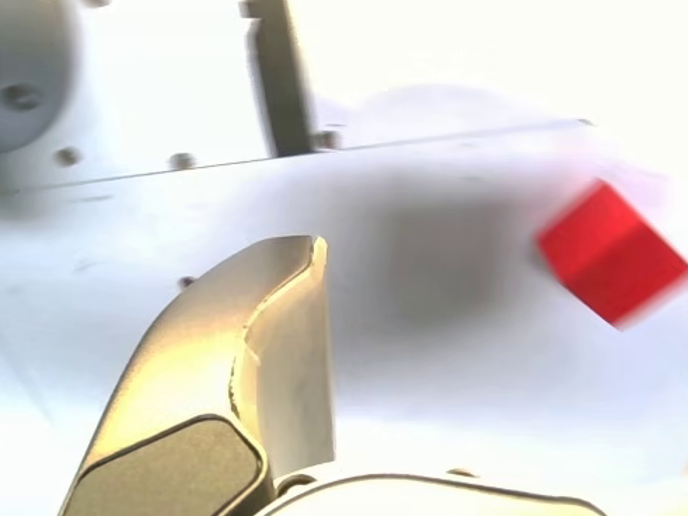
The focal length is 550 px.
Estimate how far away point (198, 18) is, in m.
0.21
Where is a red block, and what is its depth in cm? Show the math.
Position in the image: (606, 254)
Opposite edges: (566, 213), (650, 299)
Size in pixels = √((650 − 566)² + (299 − 213)²) = 120 px
Actual size ≈ 5.1 cm
Distance from the camera = focal length × actual size ÷ size in pixels = 550 × 5.1 ÷ 120 = 23.4 cm
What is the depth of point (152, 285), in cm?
28.7
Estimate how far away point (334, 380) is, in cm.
32.3
